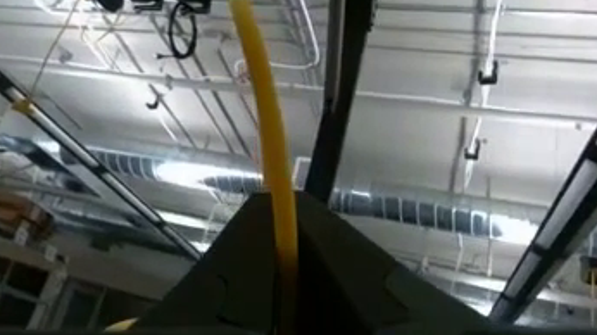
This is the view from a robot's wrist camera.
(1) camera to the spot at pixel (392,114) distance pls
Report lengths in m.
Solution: About 3.623 m.
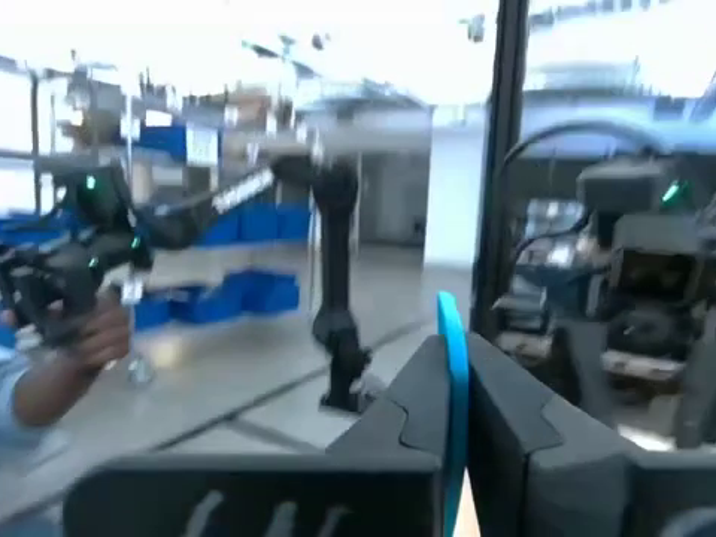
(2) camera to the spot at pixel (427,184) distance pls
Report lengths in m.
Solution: About 4.850 m.
